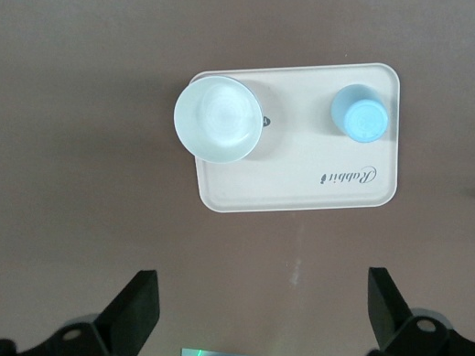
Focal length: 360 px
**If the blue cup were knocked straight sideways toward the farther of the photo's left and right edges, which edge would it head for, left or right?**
left

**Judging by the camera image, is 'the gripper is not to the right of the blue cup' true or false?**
true

